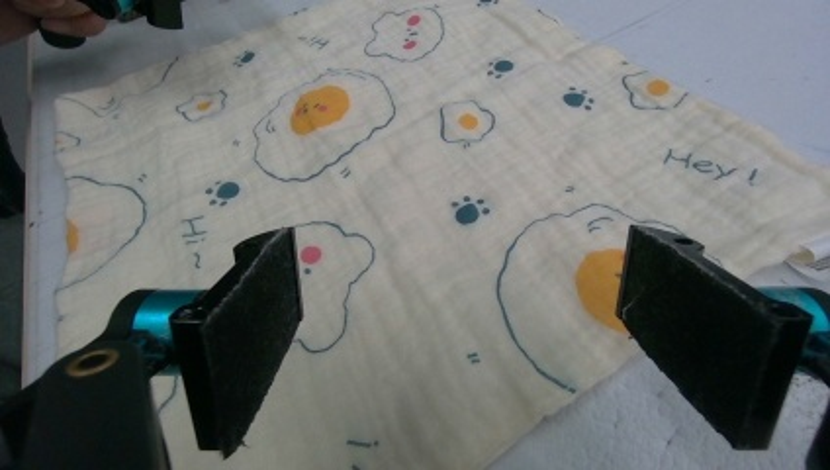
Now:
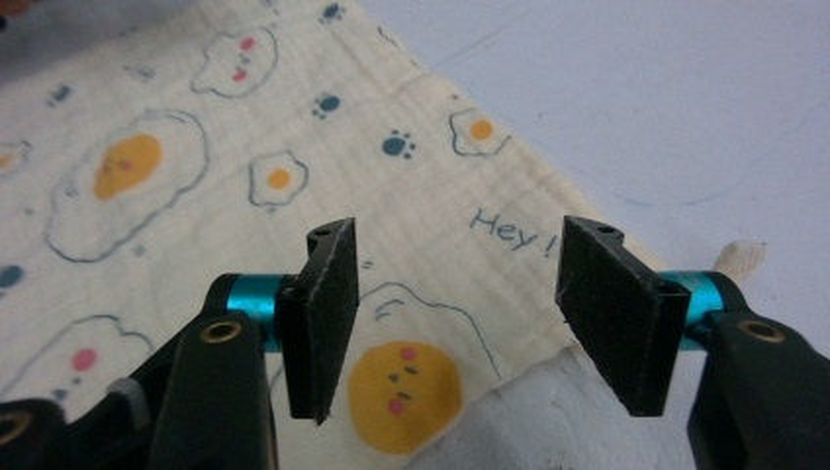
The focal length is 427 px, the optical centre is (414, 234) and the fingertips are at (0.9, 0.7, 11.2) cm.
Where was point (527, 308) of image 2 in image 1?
[741, 225]
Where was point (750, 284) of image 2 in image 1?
out of view
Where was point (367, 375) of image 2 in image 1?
[593, 273]
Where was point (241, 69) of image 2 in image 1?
[410, 40]
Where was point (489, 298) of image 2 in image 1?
[699, 216]
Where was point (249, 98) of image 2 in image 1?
[423, 62]
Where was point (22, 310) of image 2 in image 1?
[244, 216]
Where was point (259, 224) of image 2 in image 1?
[456, 155]
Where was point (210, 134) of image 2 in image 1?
[392, 87]
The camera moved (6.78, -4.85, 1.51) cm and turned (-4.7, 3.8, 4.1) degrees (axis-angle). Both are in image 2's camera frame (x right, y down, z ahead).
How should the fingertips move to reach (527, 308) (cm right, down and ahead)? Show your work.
Match in image 1: (741, 225)
Lens distortion: small
Without the rotation = (741, 225) rotated by (4.7, -3.8, -4.1) degrees = (698, 170)
Disparity in x = 698 - 527 = 171 px
Pixels from centre = 698 - 414 = 284 px
Depth = (focal length × move right - pixels from centre × move ahead) / disparity = (427 × 6.78 - 284 × 1.51) / 171 = (2895.06 - 428.84) / 171 = 2466.22 / 171 = 14.4 cm
Right of the camera = (x - centre x) × depth / focal length = (527 - 414) × 14.4 / 427 = 3.8 cm
Down from the camera = (y - centre y) × depth / focal length = (308 - 234) × 14.4 / 427 = 2.5 cm
Offset = (right, down, depth) - fingertips = (3.8, 2.5, 14.4) - (0.9, 0.7, 11.2) = (2.9, 1.8, 3.2) cm
If I closed now, would that point be between the fingertips? no
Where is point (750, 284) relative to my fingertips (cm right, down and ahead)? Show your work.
Match in image 1: out of view, so can't triangulate
Depth by eye ≈ 13.9 cm
Right of the camera ≈ 11.1 cm
Down from the camera ≈ 1.7 cm
Offset = (right, down, depth) - fingertips = (11.1, 1.7, 13.9) - (0.9, 0.7, 11.2) = (10.2, 1.0, 2.7) cm
If I closed now, would that point be between the fingertips? no
